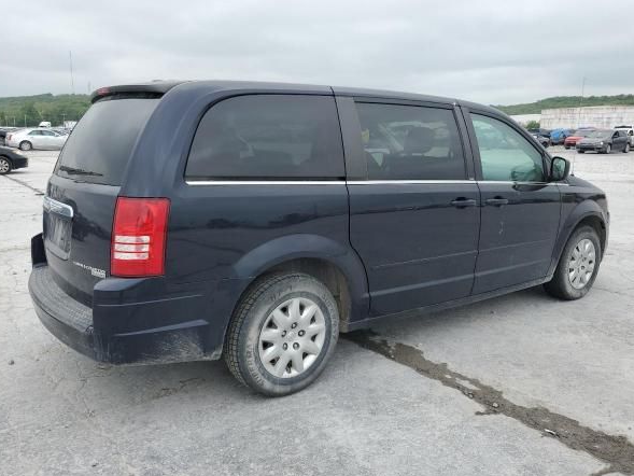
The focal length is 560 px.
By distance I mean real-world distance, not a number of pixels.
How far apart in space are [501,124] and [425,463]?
2.89 meters

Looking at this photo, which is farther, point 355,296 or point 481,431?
point 355,296

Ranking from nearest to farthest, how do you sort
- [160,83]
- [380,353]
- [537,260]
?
1. [160,83]
2. [380,353]
3. [537,260]

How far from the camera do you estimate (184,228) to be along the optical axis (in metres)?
2.77

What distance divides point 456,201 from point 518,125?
1204 millimetres

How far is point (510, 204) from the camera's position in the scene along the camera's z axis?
4.34 meters

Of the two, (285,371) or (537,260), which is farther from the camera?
(537,260)

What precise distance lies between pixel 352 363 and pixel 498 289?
147 cm

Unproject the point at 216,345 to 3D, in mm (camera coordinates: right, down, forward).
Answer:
(-535, 573, 3004)

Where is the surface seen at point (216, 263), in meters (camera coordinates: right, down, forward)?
(-0.51, 0.13, 2.89)

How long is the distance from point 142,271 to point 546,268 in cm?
355

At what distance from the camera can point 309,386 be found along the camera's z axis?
11.2 feet

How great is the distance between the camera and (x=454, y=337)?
167 inches

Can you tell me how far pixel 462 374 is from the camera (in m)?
3.61

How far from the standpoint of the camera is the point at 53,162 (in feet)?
79.8

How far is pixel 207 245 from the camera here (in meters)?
2.85

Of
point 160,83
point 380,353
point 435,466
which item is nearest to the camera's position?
point 435,466

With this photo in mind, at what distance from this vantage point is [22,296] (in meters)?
5.09

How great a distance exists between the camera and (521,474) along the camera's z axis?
8.37ft

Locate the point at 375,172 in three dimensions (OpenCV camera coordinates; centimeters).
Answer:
(37, -41, 354)

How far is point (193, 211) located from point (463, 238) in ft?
6.81

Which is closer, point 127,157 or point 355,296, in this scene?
point 127,157

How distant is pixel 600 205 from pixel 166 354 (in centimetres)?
432
